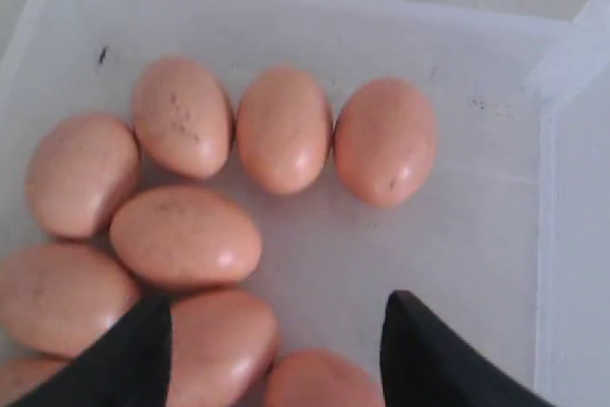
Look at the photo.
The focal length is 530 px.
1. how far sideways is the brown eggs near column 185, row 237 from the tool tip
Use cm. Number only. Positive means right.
-3.4
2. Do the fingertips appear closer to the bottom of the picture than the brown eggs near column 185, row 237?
yes
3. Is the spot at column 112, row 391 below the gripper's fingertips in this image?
yes
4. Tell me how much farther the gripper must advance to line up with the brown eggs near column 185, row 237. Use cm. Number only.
7.6
